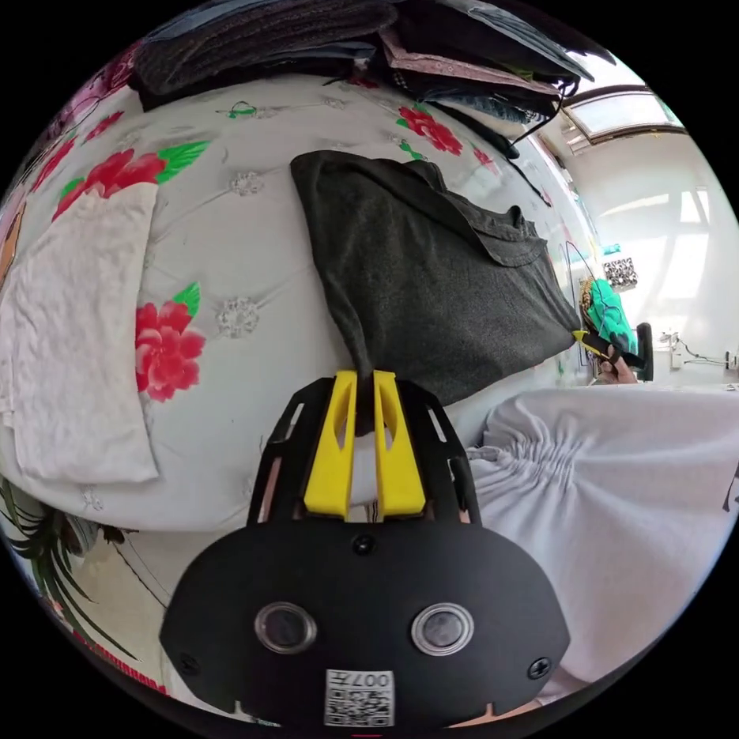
Question: What's the depth of the spot at <451, 250> in this frame?
Answer: About 26 cm.

Question: From where the camera is, is the spot at <299, 437> the more distant one compared to the spot at <512, 397>?
Answer: No.

Question: Do you think the spot at <512, 308> or the spot at <465, 375> is closer to the camera?
Answer: The spot at <465, 375>.

Question: How far are the spot at <223, 323> and the spot at <465, 375> from each other?
Answer: About 25 cm.

Question: How far back from the lens is the spot at <223, 323>?
Answer: About 16 cm.

Question: how far apart the spot at <451, 250> and the spot at <314, 324>
Answer: About 21 cm.

Question: Depth to the spot at <314, 324>, please.
Answer: About 20 cm.

